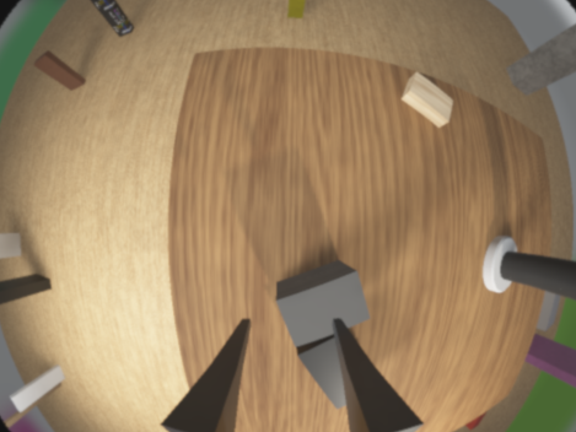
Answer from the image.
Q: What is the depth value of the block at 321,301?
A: 163 millimetres
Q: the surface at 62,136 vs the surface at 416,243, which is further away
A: the surface at 62,136
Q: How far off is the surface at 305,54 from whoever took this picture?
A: 228 millimetres
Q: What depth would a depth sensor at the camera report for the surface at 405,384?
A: 220 millimetres
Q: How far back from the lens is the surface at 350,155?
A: 226 millimetres
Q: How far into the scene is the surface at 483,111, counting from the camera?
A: 240 millimetres
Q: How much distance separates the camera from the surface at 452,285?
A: 227 millimetres
